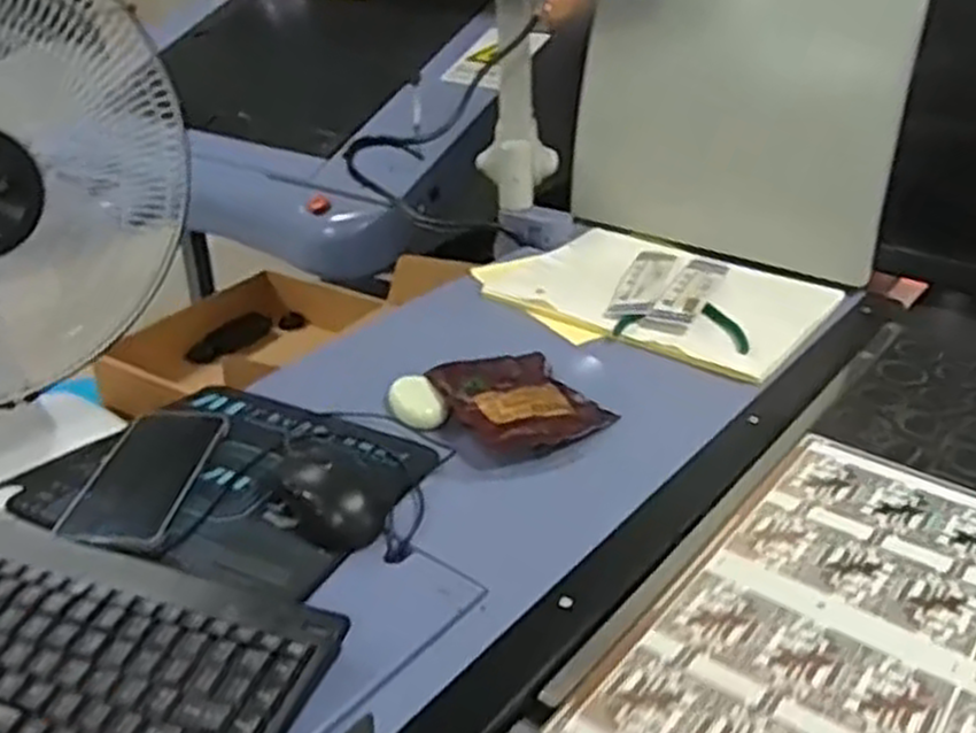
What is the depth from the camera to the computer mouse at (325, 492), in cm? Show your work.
Edges: (280, 496), (385, 496)
Actual size across the view ≈ 7.5 cm
Apparent size = 385 − 280 = 105 px
Focal length ≈ 920 px
Distance = focal length × actual size / apparent size = 920 × 7.5 / 105 = 65.7 cm
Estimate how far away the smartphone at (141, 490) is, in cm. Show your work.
Edges: (52, 530), (227, 417)
Actual size across the view ≈ 15.4 cm
Apparent size = √((227 − 52)² + (530 − 417)²) = 208 px
Distance = focal length × actual size / apparent size = 920 × 15.4 / 208 = 68.1 cm
